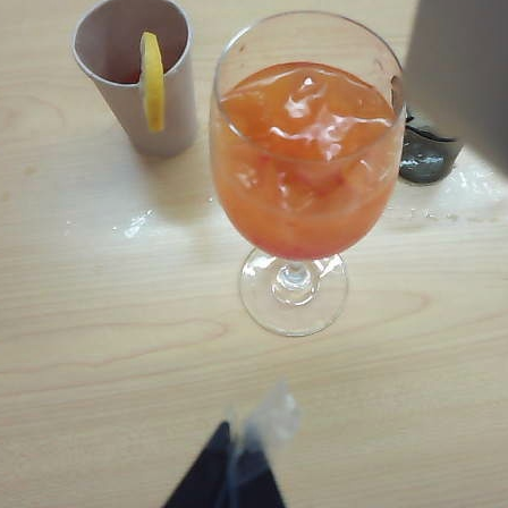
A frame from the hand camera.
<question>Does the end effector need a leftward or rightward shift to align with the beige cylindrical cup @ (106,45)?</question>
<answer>Left, no doubt.</answer>
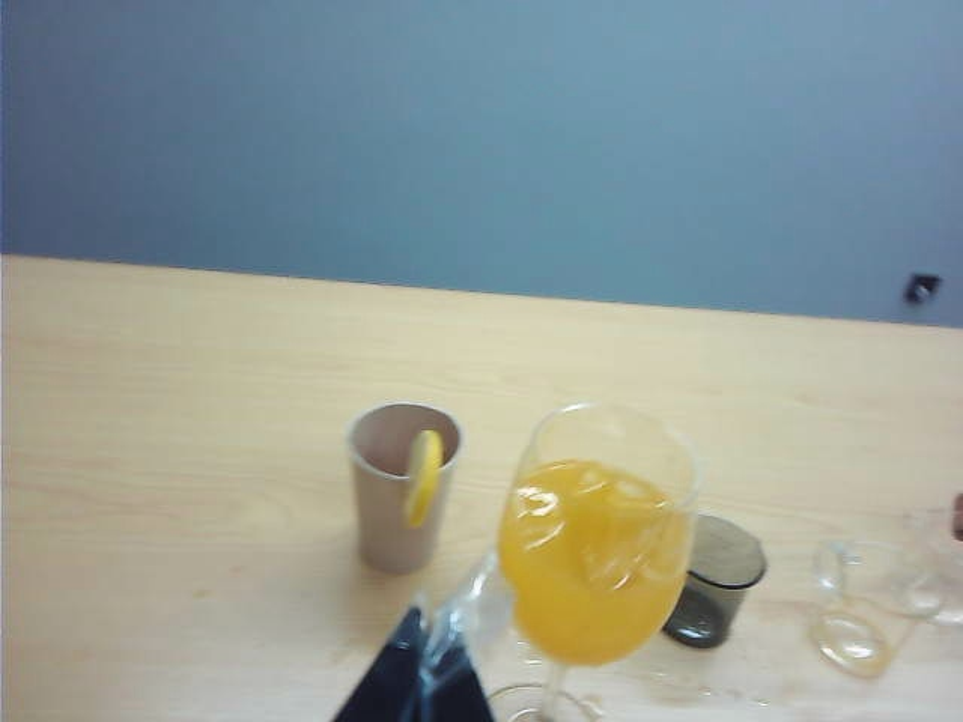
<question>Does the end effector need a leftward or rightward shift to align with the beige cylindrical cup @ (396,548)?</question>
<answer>Left, no doubt.</answer>
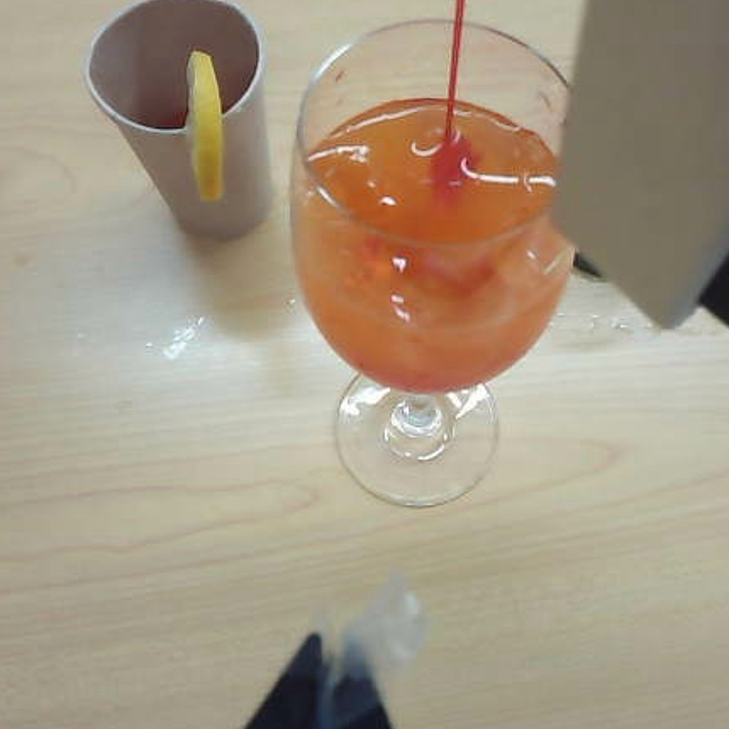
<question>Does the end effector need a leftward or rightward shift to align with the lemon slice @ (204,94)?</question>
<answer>Left, no doubt.</answer>
